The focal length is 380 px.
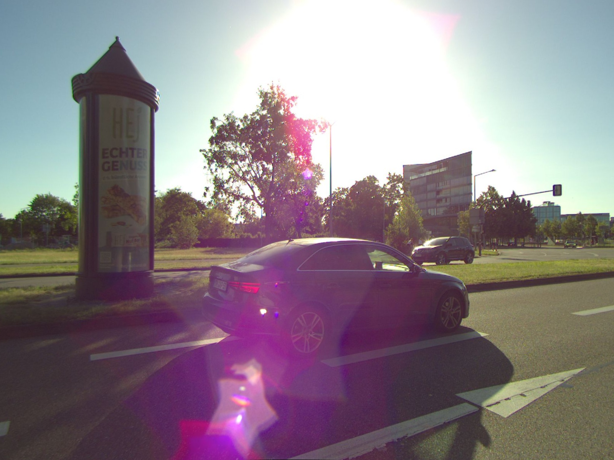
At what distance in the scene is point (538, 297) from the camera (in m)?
9.03

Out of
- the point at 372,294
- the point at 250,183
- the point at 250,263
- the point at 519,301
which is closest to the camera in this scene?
the point at 250,263

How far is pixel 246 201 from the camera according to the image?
2599 centimetres

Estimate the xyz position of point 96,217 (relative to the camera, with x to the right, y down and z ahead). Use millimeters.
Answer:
(-4143, -228, 7312)

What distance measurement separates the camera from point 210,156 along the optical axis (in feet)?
74.4

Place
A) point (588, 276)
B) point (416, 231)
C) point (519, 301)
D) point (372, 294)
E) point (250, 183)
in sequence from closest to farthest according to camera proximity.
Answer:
point (372, 294) < point (519, 301) < point (588, 276) < point (250, 183) < point (416, 231)

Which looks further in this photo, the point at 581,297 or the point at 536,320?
the point at 581,297

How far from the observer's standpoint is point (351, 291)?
4.97m

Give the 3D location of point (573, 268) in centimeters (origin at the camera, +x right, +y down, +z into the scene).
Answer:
(1006, 141, 1465)

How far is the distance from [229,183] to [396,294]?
64.7ft

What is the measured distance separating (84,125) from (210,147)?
16895mm

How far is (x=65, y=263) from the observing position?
20828 mm

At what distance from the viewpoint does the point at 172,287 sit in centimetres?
367

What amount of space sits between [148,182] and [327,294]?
5.38m

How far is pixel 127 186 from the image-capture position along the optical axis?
7548 millimetres

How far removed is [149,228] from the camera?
8.10 m

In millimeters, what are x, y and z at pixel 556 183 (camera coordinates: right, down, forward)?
(22105, -4014, 34307)

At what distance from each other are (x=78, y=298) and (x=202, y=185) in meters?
19.7

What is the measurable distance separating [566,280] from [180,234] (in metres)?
54.2

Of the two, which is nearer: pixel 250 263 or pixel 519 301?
pixel 250 263

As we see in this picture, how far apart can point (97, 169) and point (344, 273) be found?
5.45m

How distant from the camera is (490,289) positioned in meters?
10.3
